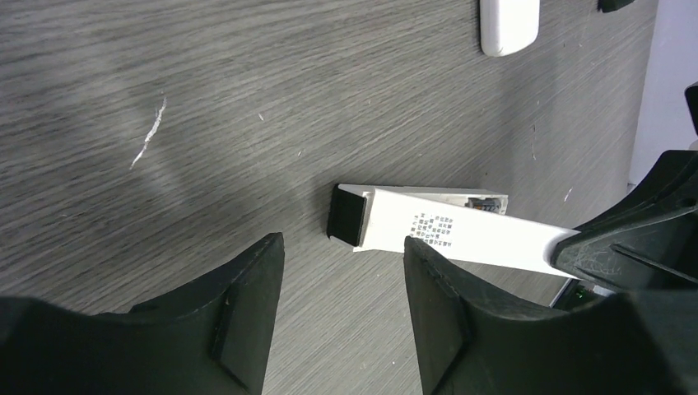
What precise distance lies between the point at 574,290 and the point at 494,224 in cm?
41.5

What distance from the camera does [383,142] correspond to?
0.196 m

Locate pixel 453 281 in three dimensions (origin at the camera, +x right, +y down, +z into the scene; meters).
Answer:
(0.027, 0.022, 0.092)

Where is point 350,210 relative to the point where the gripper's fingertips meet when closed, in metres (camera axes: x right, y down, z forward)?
(0.004, -0.013, 0.020)

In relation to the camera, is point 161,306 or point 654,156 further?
point 654,156

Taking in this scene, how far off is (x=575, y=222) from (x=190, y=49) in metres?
0.503

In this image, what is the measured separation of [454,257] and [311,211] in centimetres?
7.9

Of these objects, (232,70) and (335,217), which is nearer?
(232,70)

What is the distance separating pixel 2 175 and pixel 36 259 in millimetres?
27

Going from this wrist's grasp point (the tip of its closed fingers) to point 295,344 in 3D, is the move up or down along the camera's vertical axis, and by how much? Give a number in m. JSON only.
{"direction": "down", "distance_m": 0.058}

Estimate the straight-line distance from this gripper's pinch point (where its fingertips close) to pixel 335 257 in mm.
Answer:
44

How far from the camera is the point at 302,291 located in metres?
0.181

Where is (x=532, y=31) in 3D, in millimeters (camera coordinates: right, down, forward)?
(125, -114, 241)

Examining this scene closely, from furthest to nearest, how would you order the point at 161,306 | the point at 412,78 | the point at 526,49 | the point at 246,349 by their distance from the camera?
the point at 526,49, the point at 412,78, the point at 246,349, the point at 161,306

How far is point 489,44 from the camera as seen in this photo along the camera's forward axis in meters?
0.227

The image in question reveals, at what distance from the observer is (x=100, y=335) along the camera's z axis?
0.146 ft

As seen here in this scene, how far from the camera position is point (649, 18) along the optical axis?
48.1cm

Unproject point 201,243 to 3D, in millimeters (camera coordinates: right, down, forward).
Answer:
(-59, 18, 141)

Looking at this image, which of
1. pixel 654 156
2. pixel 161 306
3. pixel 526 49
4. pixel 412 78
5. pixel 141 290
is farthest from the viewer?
pixel 654 156

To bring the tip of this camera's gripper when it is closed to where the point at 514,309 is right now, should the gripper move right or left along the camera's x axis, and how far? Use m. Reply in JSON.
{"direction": "right", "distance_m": 0.036}

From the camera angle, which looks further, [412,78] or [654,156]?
[654,156]

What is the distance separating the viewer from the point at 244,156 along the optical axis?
0.474ft

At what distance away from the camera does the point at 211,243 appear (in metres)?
0.143

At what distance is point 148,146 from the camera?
0.121 meters

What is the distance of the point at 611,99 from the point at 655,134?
0.716 ft

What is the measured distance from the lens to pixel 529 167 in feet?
1.086

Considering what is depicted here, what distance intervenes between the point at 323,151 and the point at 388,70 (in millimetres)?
58
